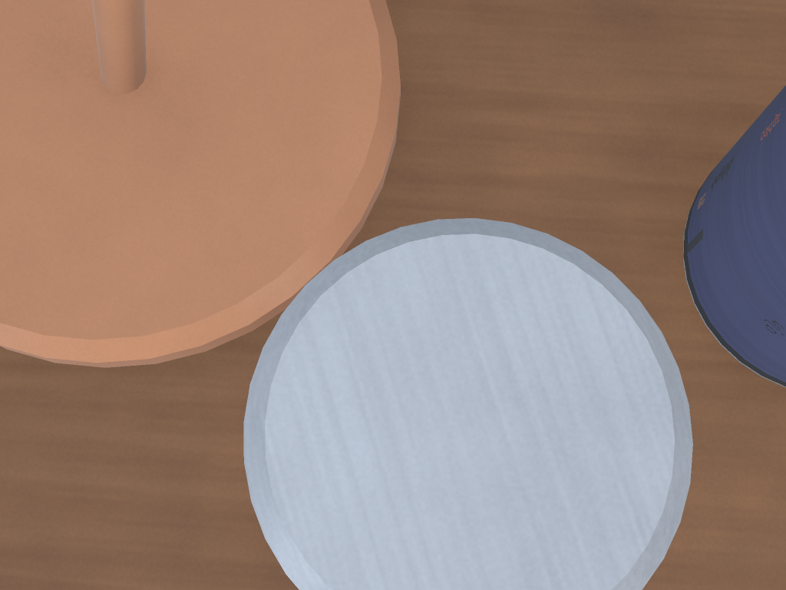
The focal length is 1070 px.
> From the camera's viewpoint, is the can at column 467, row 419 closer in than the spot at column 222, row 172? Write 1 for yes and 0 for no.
1
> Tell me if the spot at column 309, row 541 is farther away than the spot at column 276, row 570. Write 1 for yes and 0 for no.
0
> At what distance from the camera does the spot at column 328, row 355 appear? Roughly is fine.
about 17 cm
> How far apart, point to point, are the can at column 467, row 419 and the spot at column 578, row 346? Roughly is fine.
about 2 cm
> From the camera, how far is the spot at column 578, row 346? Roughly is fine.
about 17 cm
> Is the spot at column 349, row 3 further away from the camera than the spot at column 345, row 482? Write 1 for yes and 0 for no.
1
